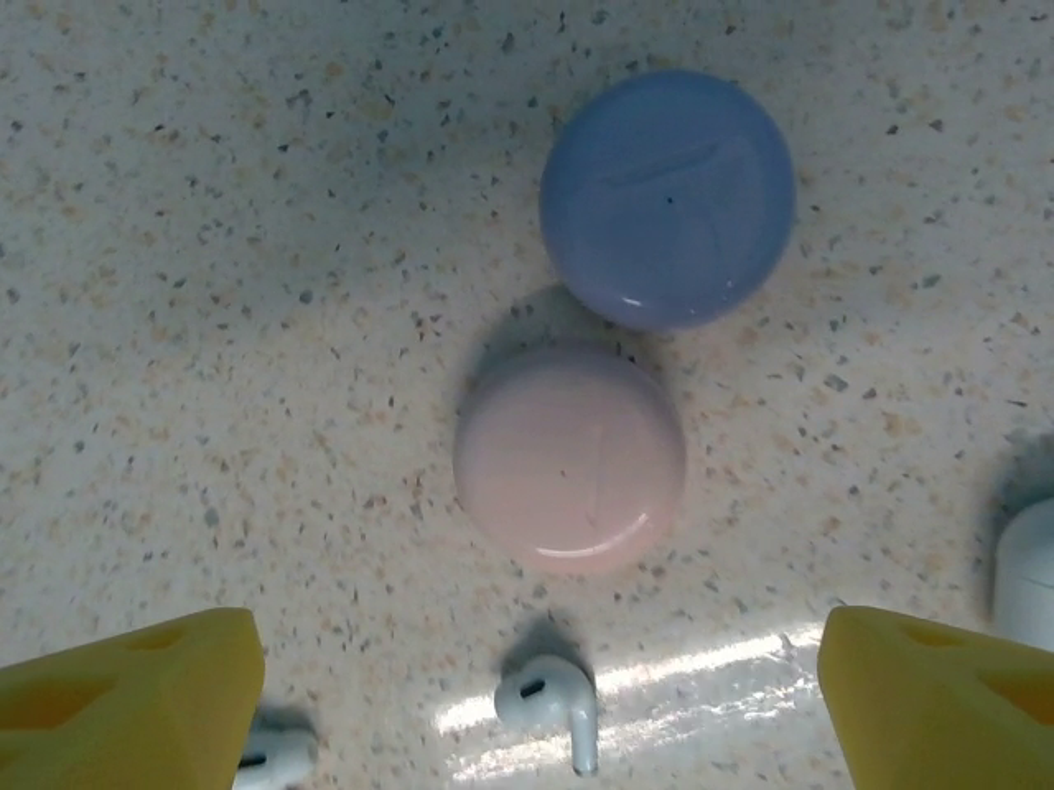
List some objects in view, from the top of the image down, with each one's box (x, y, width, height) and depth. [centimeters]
blue round container: [540, 71, 255, 260], 11.9 cm
pink round container: [455, 347, 230, 226], 13.5 cm
white wireless earbud: [494, 655, 104, 120], 14.7 cm
white wireless earbud: [232, 727, 86, 63], 16.2 cm

